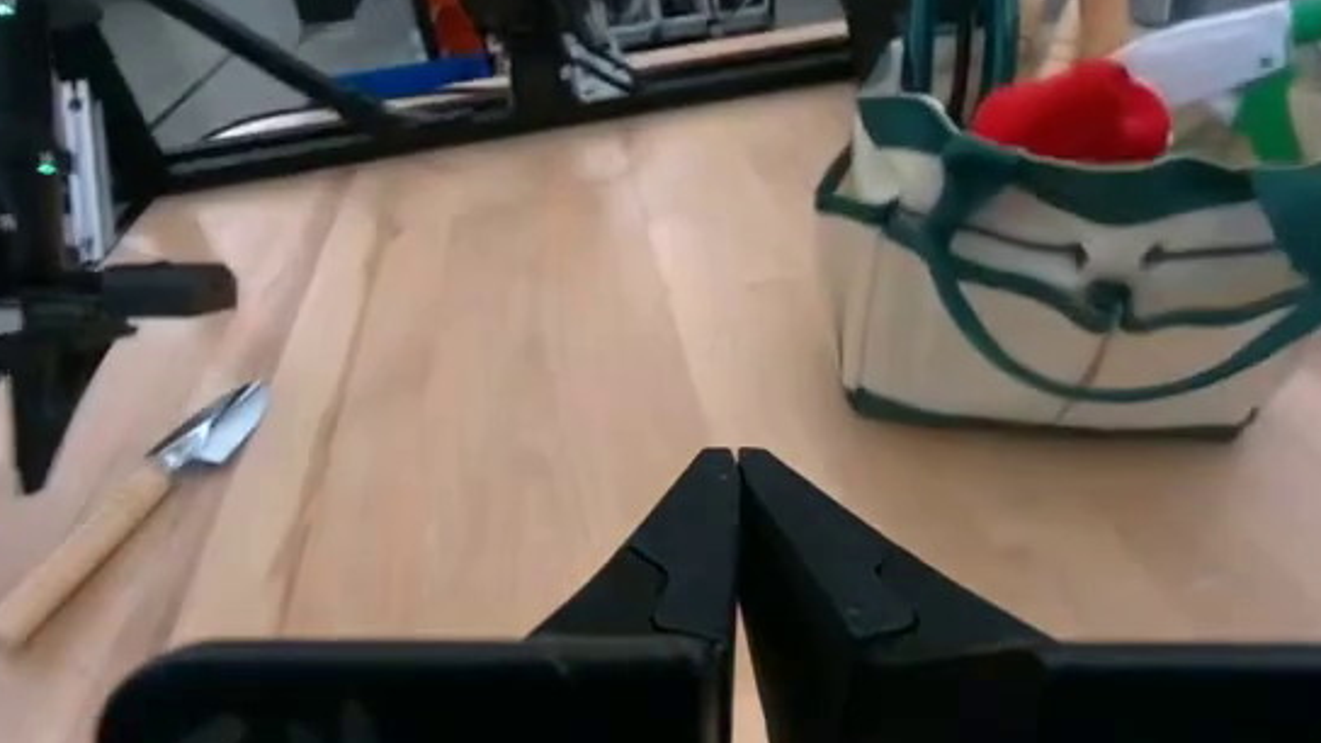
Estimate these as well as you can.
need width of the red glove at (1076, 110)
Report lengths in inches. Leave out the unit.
1.3

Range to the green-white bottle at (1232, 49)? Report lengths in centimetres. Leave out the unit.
26.9

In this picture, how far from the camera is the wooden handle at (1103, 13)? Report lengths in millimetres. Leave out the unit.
290

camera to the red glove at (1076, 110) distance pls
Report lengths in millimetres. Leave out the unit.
255

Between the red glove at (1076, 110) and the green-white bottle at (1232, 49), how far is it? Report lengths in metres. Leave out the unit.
0.069

